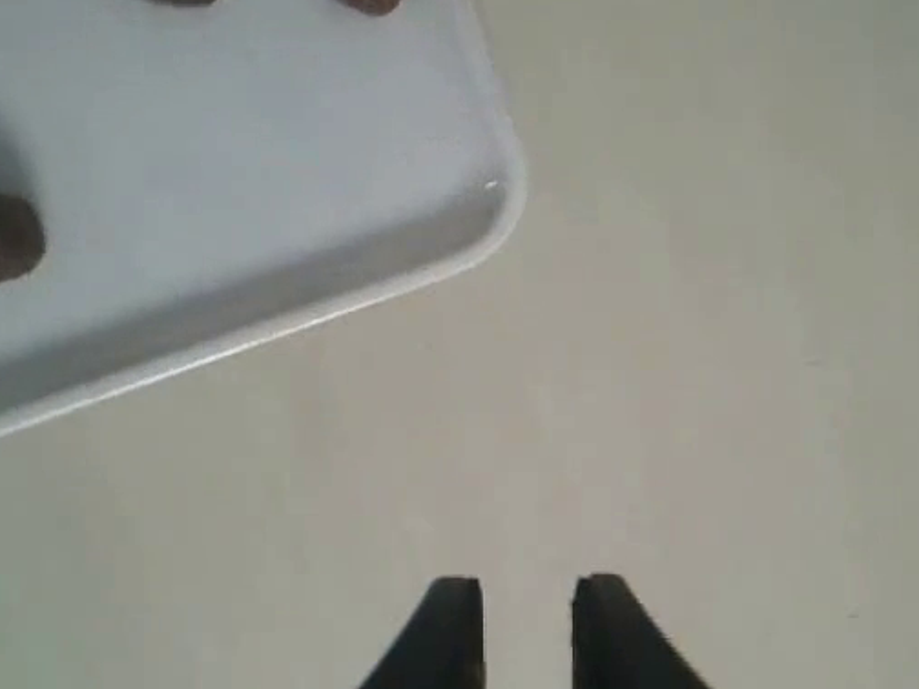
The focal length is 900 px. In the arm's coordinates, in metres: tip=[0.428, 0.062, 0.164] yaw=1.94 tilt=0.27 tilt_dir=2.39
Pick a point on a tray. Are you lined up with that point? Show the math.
Tray: at (268, 194)
Going straight down, the gripper lands at: (383, 363)
Error right in the picture ≈ -0.033 m
Error up in the picture ≈ 0.053 m
Picture right, in the arm's axes = (cos(yaw), sin(yaw)) = (cos(1.94), sin(1.94)) = (-0.361, 0.933)
Picture up, in the arm's axes = (-sin(yaw), cos(yaw)) = (-0.933, -0.361)
Move = error right × picture right + error up × picture up = -0.033 × (-0.361, 0.933) + 0.053 × (-0.933, -0.361) = (-0.038, -0.050) m
Goal = tip + move = (0.428, 0.062) + (-0.038, -0.050) = (0.390, 0.012) m
Length of the move = √((-0.038)² + (-0.050)²) = 0.063 m
Lined up (within 0.02 m)? 0.063 ≥ 0.02, so no
